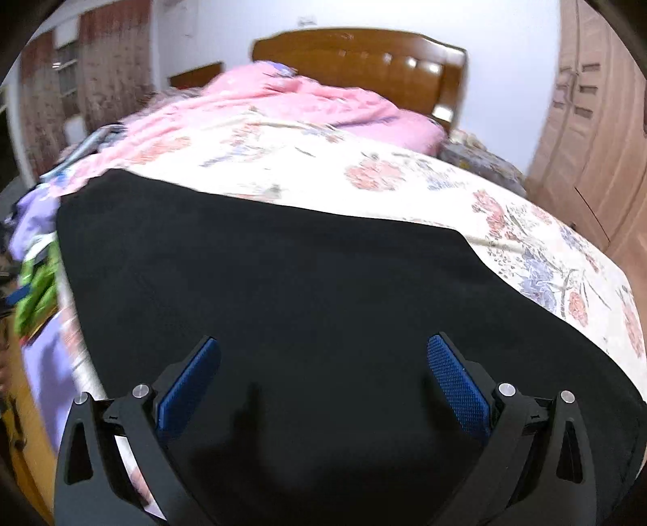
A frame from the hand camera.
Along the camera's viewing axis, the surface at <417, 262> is 203 mm out.
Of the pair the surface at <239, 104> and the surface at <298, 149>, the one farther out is the surface at <239, 104>.
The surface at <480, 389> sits 65 mm from the camera.
